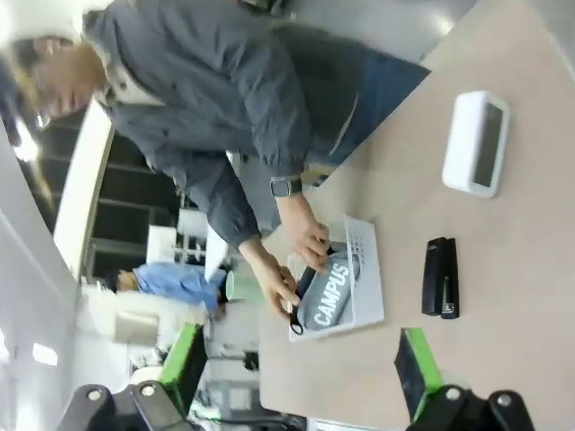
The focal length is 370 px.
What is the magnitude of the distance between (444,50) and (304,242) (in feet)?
1.497

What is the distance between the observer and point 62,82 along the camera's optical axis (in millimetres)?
636

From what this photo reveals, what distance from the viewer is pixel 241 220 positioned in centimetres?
91.4

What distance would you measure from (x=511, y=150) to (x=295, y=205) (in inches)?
16.43

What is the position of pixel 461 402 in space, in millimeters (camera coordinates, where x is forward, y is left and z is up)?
(93, -53, -55)

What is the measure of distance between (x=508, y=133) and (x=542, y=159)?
0.074 metres

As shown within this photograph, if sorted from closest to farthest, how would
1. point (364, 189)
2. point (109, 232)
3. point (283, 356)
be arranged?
point (364, 189), point (283, 356), point (109, 232)

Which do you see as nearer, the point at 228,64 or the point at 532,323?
the point at 532,323

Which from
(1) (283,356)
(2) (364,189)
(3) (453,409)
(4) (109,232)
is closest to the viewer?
(3) (453,409)

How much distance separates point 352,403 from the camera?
2.507ft

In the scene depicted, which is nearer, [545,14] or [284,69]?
[545,14]

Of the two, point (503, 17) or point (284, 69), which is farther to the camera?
point (284, 69)

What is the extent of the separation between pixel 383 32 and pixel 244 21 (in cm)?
210.7

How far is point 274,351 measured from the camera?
1254 millimetres

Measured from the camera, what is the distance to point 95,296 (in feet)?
14.996

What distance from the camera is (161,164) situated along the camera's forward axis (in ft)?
2.992

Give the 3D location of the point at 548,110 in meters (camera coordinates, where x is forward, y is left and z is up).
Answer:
(0.371, -0.325, 0.133)

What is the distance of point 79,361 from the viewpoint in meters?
4.357

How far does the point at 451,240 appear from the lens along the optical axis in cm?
53.7

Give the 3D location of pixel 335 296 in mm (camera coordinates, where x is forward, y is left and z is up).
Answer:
(771, -102, -171)

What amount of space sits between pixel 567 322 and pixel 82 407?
0.453 m

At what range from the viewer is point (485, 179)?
440 millimetres

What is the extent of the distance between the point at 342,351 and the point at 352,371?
0.064 m
